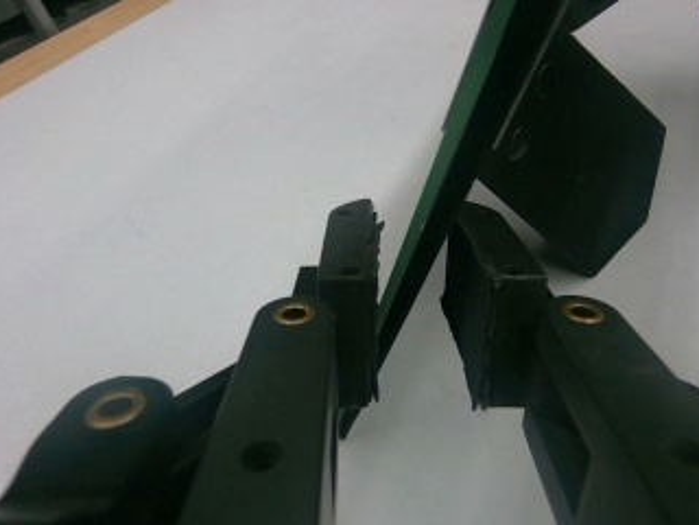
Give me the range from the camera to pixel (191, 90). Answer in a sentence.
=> Measured from the camera, pixel (191, 90) is 31.4 cm away.
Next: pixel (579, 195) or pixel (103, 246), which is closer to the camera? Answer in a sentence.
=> Of pixel (103, 246) and pixel (579, 195), the one nearer the lens is pixel (579, 195).
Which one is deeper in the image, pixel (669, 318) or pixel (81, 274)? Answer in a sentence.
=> Looking at pixel (81, 274) and pixel (669, 318), the one further back is pixel (81, 274).
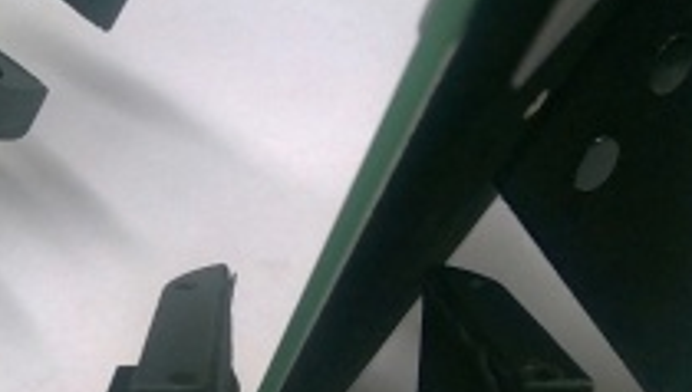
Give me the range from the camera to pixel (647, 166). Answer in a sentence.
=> Measured from the camera, pixel (647, 166) is 13.6 cm away.
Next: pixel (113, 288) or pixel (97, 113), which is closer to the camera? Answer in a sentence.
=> Of pixel (97, 113) and pixel (113, 288), the one nearer the lens is pixel (113, 288).
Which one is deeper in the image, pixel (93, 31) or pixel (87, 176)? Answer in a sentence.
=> Looking at pixel (87, 176) and pixel (93, 31), the one further back is pixel (93, 31).
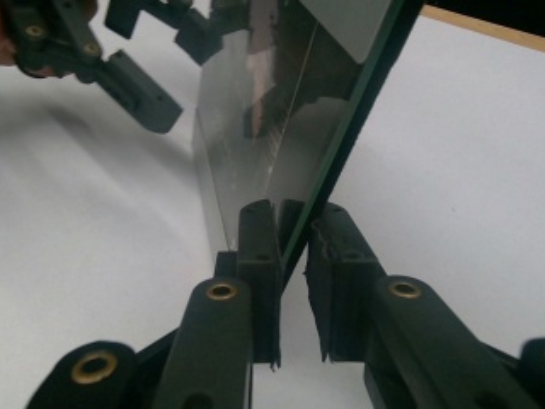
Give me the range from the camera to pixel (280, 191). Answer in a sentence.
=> Measured from the camera, pixel (280, 191) is 9.9 cm away.
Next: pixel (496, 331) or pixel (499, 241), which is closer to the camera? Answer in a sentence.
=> Of pixel (499, 241) and pixel (496, 331), the one nearer the lens is pixel (496, 331).
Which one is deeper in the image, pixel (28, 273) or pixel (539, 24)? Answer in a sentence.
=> Looking at pixel (539, 24) and pixel (28, 273), the one further back is pixel (539, 24).
